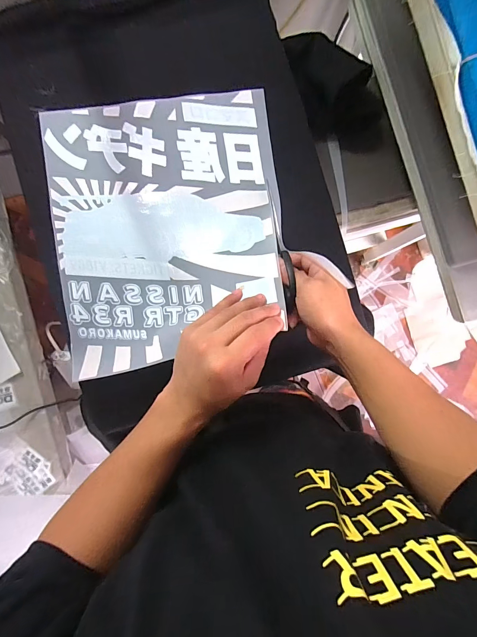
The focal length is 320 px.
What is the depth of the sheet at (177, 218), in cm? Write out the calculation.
Endpoints: (140, 100), (172, 358)
Real size ≈ 32.8 cm
Apparent size = √((172 − 140)² + (358 − 100)²) = 260 px
Depth = focal length × real size / apparent size = 320 × 32.8 / 260 = 40.4 cm
